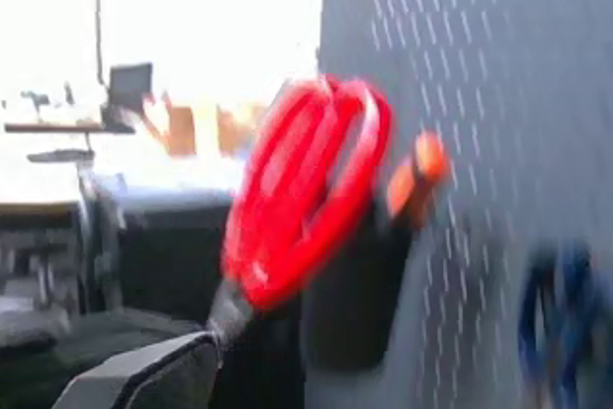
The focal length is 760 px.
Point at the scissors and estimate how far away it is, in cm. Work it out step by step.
Location: (292, 213)
Endpoints: (263, 309), (344, 82)
Size in pixels = sqrt((344 - 263)^2 + (309 - 82)^2) = 241 px
Real size: about 8.9 cm
Distance = focal length * real size / size in pixels = 760 * 8.9 / 241 = 28.1 cm
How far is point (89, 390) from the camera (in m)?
0.081
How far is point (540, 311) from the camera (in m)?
0.402
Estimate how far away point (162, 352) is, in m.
0.092
